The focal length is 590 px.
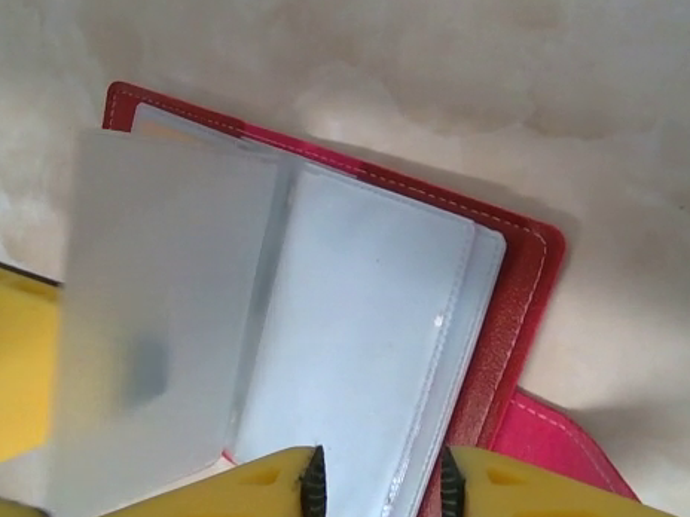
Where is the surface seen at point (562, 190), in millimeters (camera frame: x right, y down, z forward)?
(51, -16, 134)

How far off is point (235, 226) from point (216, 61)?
6.0 centimetres

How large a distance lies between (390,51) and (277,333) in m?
0.088

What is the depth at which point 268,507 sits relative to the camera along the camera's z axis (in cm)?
7.2

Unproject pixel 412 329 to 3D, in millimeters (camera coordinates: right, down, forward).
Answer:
(18, 19, 156)

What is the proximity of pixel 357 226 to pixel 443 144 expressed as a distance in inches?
1.31

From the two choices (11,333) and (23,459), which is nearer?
(11,333)

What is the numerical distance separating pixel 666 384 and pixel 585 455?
25 mm

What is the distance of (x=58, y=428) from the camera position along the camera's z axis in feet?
0.458

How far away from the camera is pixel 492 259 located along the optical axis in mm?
144

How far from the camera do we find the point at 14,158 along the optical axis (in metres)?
0.252

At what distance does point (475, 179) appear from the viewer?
0.146m

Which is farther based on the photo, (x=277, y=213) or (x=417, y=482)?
(x=277, y=213)

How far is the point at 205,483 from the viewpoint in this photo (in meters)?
0.079

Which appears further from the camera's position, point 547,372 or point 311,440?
point 311,440

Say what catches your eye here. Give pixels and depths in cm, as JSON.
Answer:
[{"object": "pocket leaf", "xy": [156, 337], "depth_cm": 15.4}]

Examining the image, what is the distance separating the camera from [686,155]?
120 mm

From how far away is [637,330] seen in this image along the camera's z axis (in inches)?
5.00
